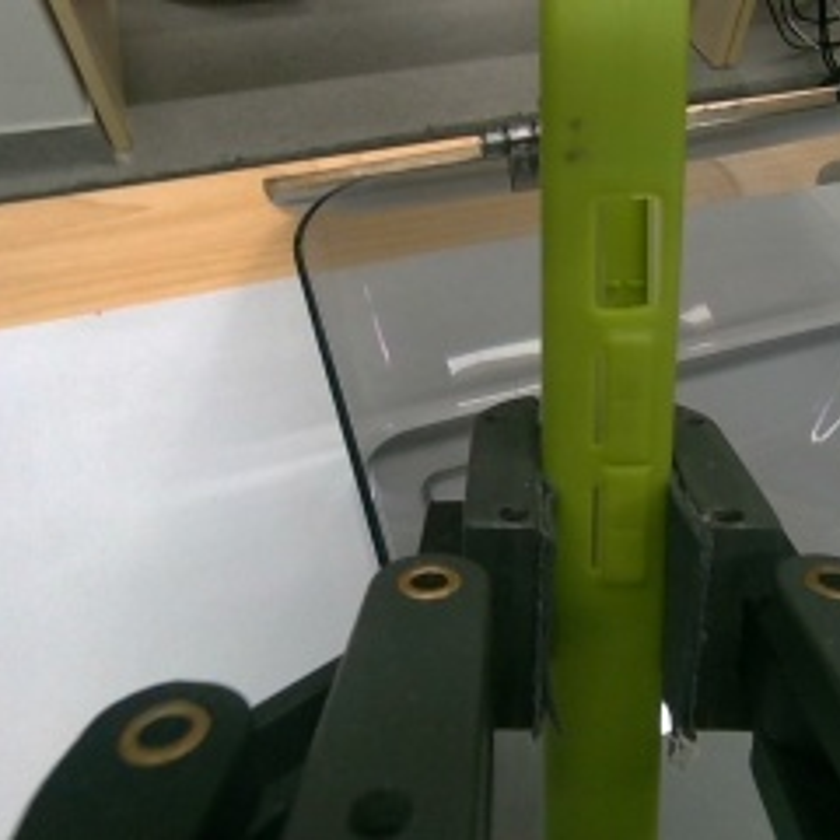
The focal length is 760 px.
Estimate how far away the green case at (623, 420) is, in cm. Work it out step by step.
Real size ≈ 1.5 cm
Opposite edges: (544, 420), (673, 420)
Apparent size = 673 − 544 = 129 px
Distance from the camera = focal length × real size ÷ apparent size = 760 × 1.5 ÷ 129 = 8.8 cm
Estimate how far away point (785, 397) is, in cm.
26.5
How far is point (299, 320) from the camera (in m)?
0.272
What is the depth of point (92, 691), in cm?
19.5
